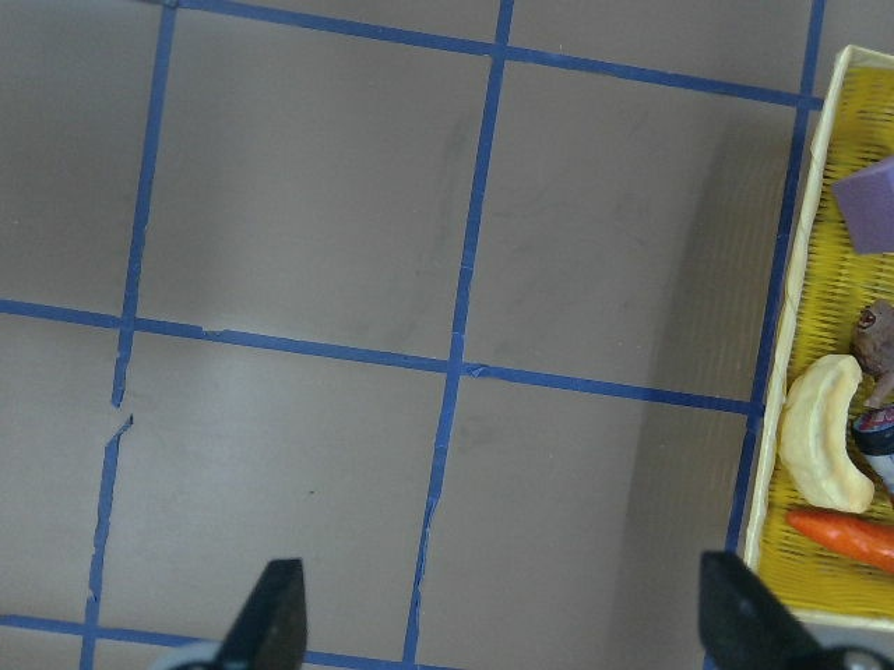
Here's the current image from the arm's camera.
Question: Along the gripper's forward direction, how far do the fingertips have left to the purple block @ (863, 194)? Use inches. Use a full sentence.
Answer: Counting only the direction the gripper points, the purple block @ (863, 194) is ahead of the jaw tips by 12.2 inches.

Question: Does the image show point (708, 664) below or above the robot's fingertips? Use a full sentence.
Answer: Point (708, 664) appears below the robot's fingertips in the image.

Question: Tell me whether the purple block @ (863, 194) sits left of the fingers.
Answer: No

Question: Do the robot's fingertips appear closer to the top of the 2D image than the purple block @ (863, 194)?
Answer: No.

